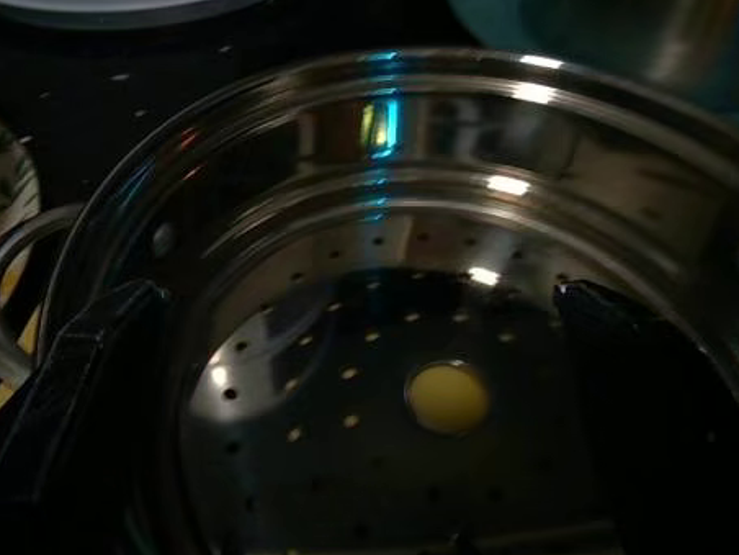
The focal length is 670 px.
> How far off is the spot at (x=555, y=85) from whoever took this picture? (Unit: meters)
0.205 meters
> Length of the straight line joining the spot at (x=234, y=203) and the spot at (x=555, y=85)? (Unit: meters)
0.105 meters
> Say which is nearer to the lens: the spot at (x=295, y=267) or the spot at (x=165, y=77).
The spot at (x=295, y=267)
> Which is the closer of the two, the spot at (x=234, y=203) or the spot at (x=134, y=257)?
The spot at (x=134, y=257)
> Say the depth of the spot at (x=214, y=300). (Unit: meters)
0.193 meters
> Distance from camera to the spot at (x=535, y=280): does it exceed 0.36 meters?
No
